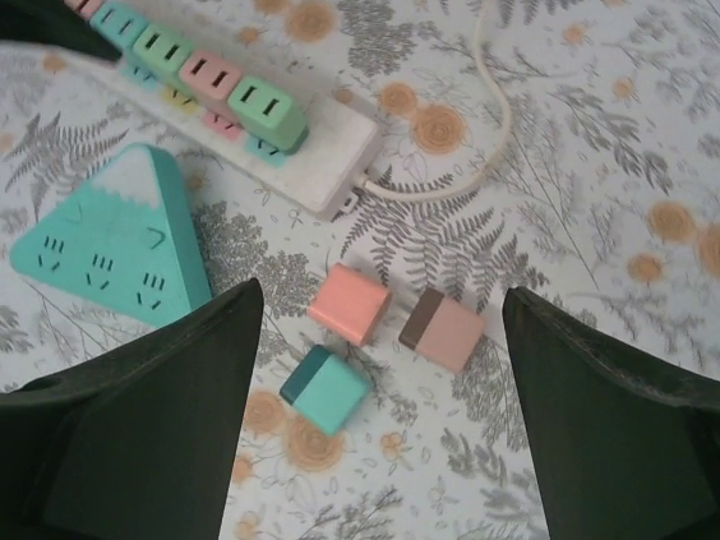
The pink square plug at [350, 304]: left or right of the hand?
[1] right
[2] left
[2] left

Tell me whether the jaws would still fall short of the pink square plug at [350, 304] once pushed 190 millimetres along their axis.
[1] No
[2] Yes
[1] No

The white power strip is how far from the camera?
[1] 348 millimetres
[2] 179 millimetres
[1] 348 millimetres

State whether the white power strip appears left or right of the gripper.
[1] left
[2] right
[1] left

